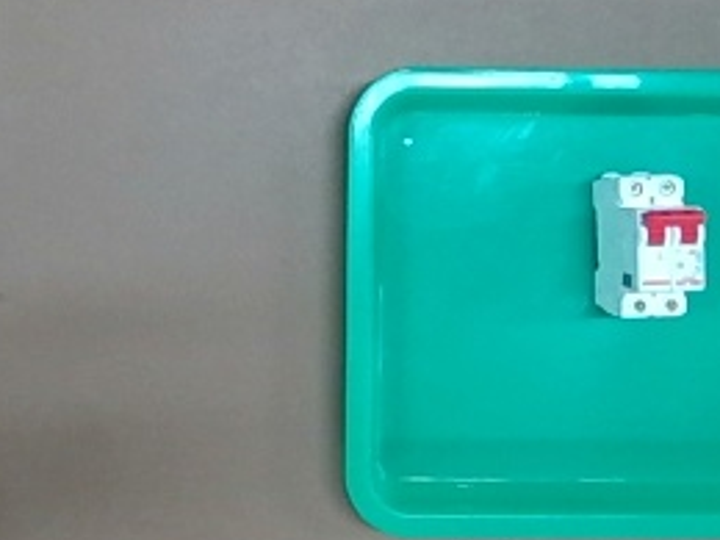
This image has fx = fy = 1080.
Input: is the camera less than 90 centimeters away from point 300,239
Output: Yes
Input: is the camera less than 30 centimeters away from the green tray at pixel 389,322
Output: No
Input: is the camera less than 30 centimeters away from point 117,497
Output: No
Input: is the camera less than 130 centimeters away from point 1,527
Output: Yes
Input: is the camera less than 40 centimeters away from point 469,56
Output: No
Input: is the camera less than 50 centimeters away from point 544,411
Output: No
